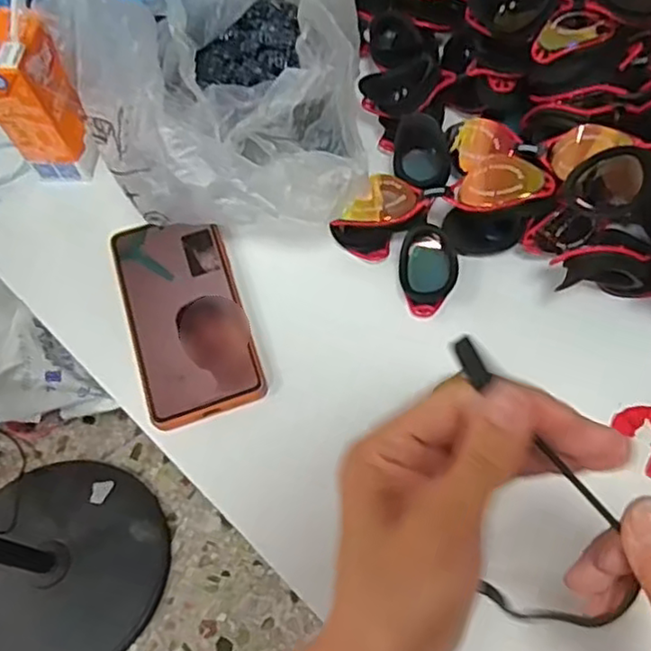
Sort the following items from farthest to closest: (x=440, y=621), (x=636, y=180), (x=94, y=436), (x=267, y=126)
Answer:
(x=94, y=436), (x=267, y=126), (x=636, y=180), (x=440, y=621)

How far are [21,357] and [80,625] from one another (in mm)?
466

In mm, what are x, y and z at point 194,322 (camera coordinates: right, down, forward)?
(-88, -1, 471)

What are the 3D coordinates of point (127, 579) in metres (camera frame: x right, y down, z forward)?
(-0.335, 0.439, 1.159)

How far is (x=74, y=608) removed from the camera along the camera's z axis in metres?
1.151

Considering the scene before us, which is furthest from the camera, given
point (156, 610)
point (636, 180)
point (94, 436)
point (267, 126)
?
point (94, 436)

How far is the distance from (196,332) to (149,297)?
4.5cm

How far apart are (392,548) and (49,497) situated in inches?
45.49

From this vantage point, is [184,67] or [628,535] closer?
[628,535]

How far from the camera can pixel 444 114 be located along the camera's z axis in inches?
21.48

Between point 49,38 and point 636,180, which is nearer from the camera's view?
point 636,180

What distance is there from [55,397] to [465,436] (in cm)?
102.8

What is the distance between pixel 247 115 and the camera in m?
0.463

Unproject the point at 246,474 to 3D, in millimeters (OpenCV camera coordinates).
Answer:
(-51, 99, 440)

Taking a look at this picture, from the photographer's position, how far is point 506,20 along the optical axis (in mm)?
503

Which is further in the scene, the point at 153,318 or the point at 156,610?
the point at 156,610

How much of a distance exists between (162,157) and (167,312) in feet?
0.347

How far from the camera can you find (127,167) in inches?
17.61

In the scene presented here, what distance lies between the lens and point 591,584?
0.775 feet

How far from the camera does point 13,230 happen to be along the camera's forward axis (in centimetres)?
56.3

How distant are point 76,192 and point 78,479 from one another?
2.695ft

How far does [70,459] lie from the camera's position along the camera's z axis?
133.2 centimetres

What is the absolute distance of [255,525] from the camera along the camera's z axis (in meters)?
0.429
